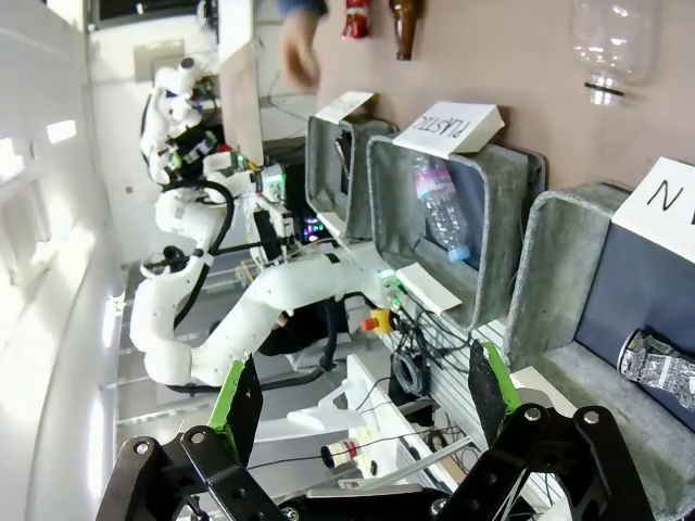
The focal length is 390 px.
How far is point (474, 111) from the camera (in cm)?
46.0
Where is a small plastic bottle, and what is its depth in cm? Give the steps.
Position in the image: (436, 189)
Opposite edges: (426, 215), (458, 202)
Size in pixels = √((458 - 426)² + (215 - 202)²) = 35 px
Real size ≈ 5.4 cm
Depth = focal length × real size / size in pixels = 390 × 5.4 / 35 = 60.2 cm
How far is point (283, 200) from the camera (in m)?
2.00
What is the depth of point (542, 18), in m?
0.35
